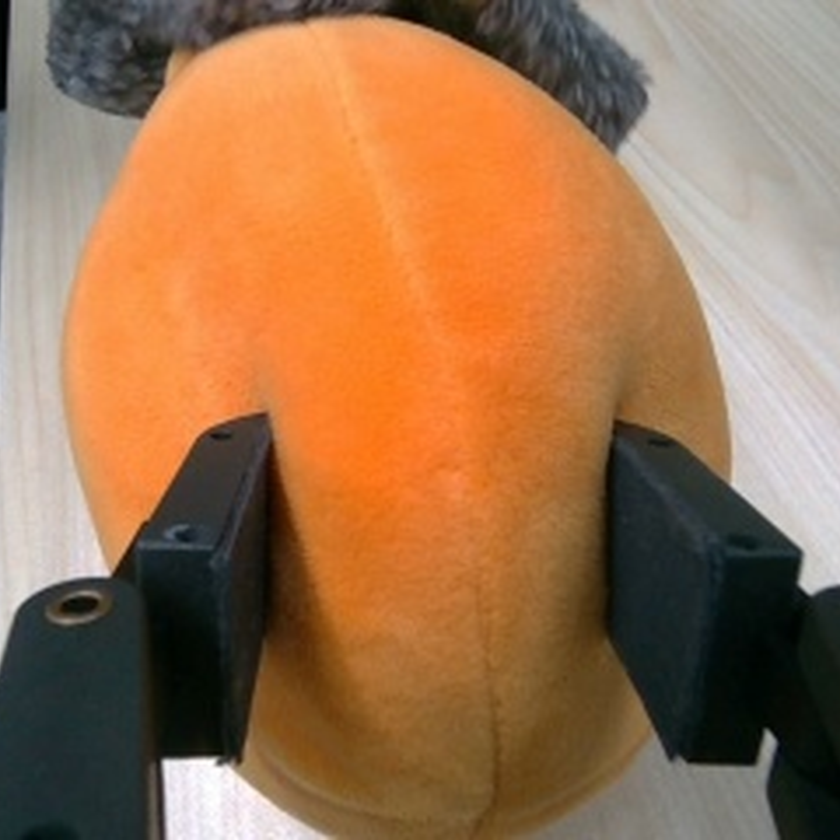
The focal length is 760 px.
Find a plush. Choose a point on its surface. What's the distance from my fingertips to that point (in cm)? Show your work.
Where the fingertips would meet: pixel (416, 463), depth ≈ 11.2 cm
Plush: pixel (379, 267), depth ≈ 9.0 cm
Forward = object depth − fingertip depth = 9.0 − 11.2 = -2.2 cm
Right of the fingertips ≈ -0.6 cm
Down from the fingertips ≈ -2.4 cm
Total distance = √(forward² + right² + down²) = √((-2.2)² + (-0.6)² + (-2.4)²) = 3.3 cm
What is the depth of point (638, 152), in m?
0.257
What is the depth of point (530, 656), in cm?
8.5
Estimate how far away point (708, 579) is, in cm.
7.0
